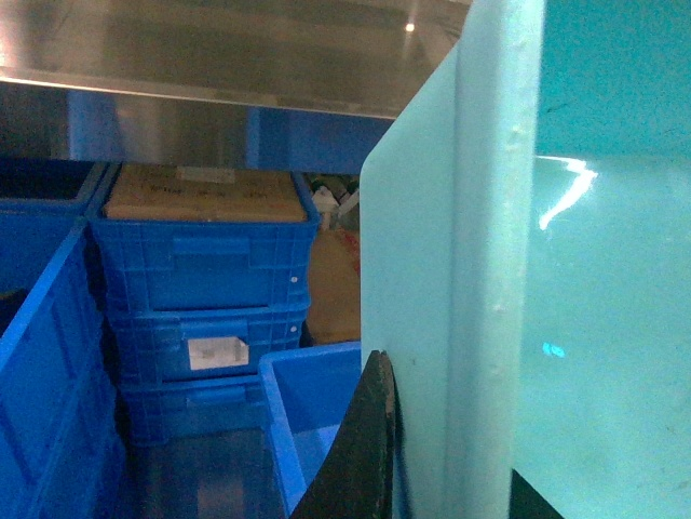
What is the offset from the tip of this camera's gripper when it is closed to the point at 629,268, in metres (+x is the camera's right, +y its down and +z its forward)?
(0.092, -0.024, 0.059)

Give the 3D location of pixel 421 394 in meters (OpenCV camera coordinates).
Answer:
(0.012, 0.022, 0.078)

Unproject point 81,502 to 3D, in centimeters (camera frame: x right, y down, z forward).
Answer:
(-36.7, 30.9, 59.2)

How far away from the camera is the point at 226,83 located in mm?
519

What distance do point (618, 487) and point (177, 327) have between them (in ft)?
2.059

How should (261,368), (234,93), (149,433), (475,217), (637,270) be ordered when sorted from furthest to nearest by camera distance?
(149,433) > (261,368) > (234,93) > (637,270) > (475,217)

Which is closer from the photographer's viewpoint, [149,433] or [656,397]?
[656,397]

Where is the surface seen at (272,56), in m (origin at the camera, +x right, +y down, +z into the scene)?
(-0.111, -0.295, 0.596)

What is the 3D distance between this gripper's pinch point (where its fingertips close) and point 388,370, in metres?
0.016

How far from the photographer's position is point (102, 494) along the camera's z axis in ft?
2.204

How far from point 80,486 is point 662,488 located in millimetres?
677

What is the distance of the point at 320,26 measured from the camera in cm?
70.1

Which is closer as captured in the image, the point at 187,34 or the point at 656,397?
the point at 656,397

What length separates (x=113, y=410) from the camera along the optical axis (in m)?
0.716

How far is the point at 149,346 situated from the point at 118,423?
0.187m

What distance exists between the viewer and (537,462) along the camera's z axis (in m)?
0.146

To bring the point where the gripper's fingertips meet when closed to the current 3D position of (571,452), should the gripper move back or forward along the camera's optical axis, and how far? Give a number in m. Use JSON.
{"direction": "forward", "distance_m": 0.056}

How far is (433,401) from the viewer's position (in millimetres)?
73

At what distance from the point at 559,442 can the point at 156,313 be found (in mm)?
629

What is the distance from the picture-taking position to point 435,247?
7.2cm

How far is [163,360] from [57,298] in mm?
235

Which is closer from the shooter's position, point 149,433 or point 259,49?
point 259,49

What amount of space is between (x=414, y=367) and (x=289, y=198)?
26.78 inches

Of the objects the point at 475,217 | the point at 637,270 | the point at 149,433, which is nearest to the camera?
the point at 475,217

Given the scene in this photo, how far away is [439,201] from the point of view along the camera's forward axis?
2.76 inches

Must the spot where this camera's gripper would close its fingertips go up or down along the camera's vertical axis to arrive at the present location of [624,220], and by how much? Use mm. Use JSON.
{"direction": "up", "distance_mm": 42}

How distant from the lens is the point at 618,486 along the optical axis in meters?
0.172
